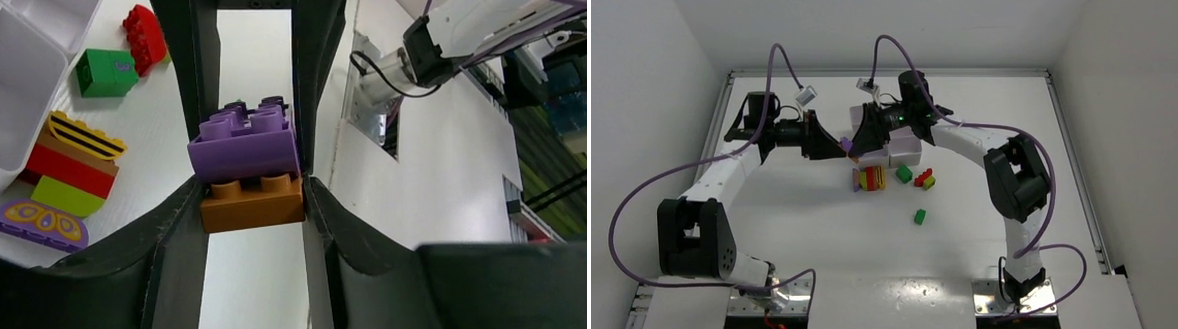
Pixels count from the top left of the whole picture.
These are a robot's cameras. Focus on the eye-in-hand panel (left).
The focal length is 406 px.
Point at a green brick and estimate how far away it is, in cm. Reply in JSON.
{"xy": [105, 73], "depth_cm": 34.0}
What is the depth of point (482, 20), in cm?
45.8
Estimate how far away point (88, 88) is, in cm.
33.9
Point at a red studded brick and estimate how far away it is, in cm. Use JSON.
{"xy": [146, 37], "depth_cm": 38.2}
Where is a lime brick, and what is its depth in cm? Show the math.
Location: (73, 195)
Opposite edges: (35, 186), (98, 209)
Apparent span = sqrt((98 - 35)**2 + (209 - 186)**2) = 67 px
Physical span ~ 4.5 cm
Distance from the camera = focal length * physical span / apparent span = 406 * 4.5 / 67 = 27.3 cm
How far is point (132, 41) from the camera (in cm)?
39.4
